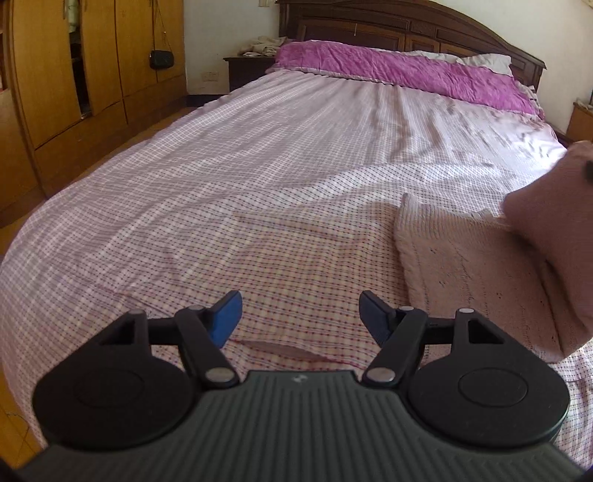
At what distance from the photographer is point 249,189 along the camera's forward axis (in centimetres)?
38.5

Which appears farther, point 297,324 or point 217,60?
point 217,60

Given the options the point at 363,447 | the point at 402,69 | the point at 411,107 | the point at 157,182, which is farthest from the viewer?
the point at 402,69

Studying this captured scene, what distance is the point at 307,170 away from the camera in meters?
0.448

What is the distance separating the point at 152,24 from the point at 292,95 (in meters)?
1.705

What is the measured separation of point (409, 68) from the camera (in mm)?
1216

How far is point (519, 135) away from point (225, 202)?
4.112ft

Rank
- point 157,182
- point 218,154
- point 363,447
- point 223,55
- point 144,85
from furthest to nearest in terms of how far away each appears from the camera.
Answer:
point 223,55 > point 144,85 > point 218,154 > point 157,182 > point 363,447

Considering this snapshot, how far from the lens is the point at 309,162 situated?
1.553 feet

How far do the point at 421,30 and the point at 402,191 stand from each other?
1869mm

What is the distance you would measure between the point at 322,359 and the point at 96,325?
0.214m

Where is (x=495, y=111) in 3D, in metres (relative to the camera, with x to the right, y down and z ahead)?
(1.081, -0.653, 1.141)

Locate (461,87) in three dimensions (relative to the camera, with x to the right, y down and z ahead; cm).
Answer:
(90.4, -79.8, 120.6)

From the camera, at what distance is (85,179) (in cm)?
40.6

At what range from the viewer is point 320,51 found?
126.7 centimetres

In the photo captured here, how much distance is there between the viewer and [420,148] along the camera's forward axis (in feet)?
1.849

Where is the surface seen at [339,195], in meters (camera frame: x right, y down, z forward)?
(0.056, -0.049, 0.390)

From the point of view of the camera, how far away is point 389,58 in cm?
123.0

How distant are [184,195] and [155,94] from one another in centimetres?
209.5

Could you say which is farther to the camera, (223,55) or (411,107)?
(223,55)

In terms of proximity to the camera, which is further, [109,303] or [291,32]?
[291,32]

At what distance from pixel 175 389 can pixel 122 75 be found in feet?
7.122

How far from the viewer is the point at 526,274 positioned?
0.263 metres
